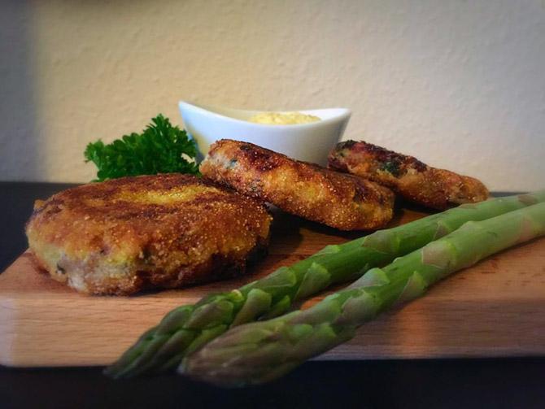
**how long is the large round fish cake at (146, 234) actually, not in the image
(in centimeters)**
~8.1cm

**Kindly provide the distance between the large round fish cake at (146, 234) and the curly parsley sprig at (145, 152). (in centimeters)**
~11.0cm

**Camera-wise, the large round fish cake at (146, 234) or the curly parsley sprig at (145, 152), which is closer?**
the large round fish cake

